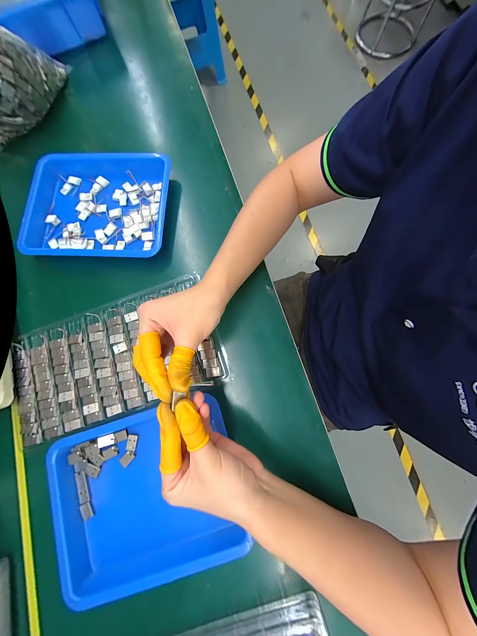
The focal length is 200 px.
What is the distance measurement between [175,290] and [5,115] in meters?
0.400

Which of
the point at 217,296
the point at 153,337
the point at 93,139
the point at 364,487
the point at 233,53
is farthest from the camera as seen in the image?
the point at 233,53

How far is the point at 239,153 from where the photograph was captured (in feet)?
4.410

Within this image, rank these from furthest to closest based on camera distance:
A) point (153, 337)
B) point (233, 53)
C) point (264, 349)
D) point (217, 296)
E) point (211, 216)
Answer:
point (233, 53), point (211, 216), point (264, 349), point (217, 296), point (153, 337)

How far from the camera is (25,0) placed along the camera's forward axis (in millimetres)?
339

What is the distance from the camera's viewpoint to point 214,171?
0.339 meters

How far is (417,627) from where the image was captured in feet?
0.550

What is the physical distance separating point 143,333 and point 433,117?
285 millimetres

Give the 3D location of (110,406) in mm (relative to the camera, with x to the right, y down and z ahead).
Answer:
(-170, 117, 268)

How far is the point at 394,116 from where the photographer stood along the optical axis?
173 mm

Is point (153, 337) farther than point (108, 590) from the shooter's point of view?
No

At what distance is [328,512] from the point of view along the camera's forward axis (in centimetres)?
20.8

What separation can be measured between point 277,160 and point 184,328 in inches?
58.19

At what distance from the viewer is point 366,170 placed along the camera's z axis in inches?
8.24

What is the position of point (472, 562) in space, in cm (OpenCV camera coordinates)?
(19.3, 20.1, 16.7)

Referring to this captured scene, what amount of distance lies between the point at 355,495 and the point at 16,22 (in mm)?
1764

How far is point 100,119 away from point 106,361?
1.625 ft

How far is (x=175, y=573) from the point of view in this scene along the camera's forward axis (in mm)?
217

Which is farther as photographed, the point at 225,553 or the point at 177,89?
the point at 177,89

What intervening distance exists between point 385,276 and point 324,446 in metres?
0.223

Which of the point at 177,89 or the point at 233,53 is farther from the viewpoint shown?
the point at 233,53

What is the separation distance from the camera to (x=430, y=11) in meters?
1.257

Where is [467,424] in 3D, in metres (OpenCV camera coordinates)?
(0.196, 0.091, 0.174)
